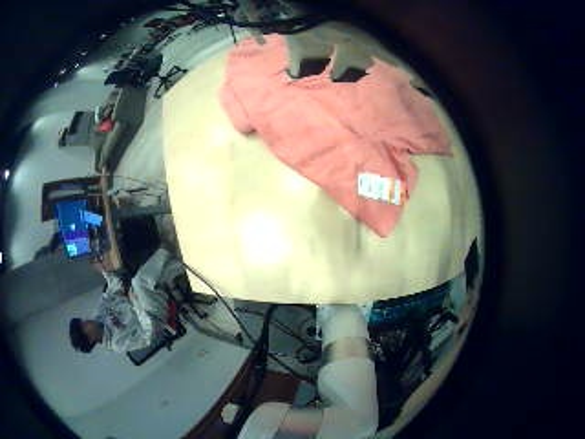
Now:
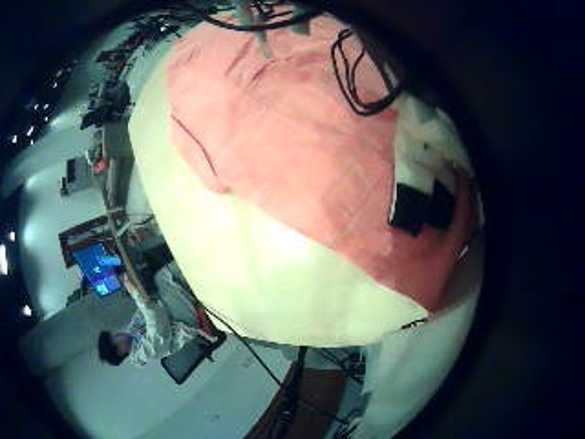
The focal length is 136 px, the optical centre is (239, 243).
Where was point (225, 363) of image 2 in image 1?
[183, 350]
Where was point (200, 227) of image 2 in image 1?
[213, 189]
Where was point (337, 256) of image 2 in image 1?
[307, 220]
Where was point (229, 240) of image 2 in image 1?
[236, 201]
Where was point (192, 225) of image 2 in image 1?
[207, 187]
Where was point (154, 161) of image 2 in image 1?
[186, 132]
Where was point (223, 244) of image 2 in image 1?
[230, 204]
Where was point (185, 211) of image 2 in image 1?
[204, 175]
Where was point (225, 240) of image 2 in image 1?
[233, 201]
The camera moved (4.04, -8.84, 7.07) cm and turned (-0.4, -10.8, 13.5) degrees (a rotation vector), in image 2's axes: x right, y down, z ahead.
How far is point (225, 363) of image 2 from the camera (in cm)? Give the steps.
Same point in image 1: (183, 350)
Lens distortion: too large to triangulate
Depth: about 142.4 cm
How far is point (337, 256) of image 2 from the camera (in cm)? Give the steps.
Same point in image 1: (307, 220)
Lens distortion: too large to triangulate
Depth: about 12.8 cm
